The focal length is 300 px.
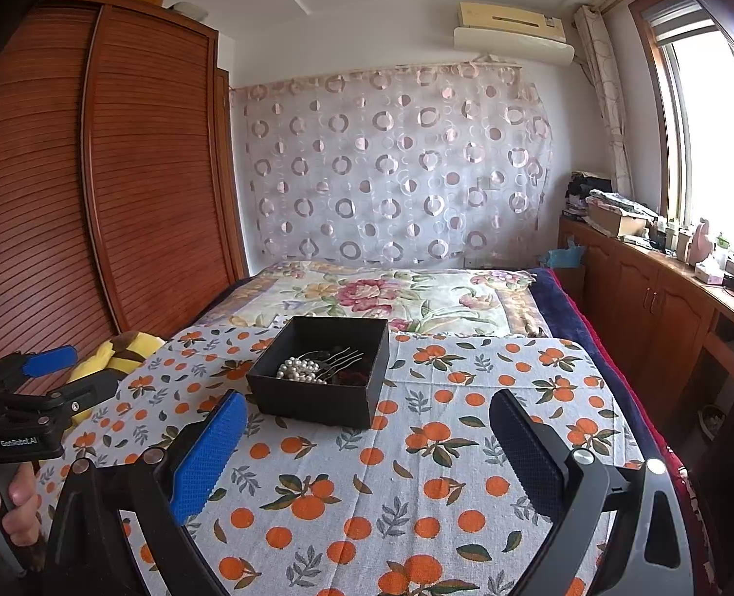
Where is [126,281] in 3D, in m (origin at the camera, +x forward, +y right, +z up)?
(0.764, -0.801, 0.063)

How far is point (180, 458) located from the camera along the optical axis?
0.204 ft

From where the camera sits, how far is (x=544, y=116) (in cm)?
155.5

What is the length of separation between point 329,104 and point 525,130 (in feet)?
4.580

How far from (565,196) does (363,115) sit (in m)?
1.568

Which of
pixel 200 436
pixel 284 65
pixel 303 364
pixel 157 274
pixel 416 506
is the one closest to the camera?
pixel 200 436

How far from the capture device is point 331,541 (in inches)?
6.52

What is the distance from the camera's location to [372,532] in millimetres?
173

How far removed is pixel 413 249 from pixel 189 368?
6.336ft

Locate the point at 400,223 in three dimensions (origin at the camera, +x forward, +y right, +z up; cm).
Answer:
(210.1, 23.8, 53.5)

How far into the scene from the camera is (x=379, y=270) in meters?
1.501

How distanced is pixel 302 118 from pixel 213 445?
2.306m

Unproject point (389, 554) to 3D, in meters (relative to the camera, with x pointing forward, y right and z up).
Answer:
(0.153, 0.016, -0.181)

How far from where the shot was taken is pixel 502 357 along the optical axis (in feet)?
1.169

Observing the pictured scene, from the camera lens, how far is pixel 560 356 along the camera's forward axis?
1.111 ft

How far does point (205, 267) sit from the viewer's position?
1204 mm

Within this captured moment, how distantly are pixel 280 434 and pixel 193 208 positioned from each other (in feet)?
3.856

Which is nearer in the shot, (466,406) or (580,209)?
(466,406)

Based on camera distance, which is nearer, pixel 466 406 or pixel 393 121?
pixel 466 406

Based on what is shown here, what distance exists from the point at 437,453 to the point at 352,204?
2039mm

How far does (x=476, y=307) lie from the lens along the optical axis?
1.073m

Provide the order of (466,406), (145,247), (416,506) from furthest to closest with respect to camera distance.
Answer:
(145,247), (466,406), (416,506)

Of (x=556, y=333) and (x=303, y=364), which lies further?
(x=556, y=333)
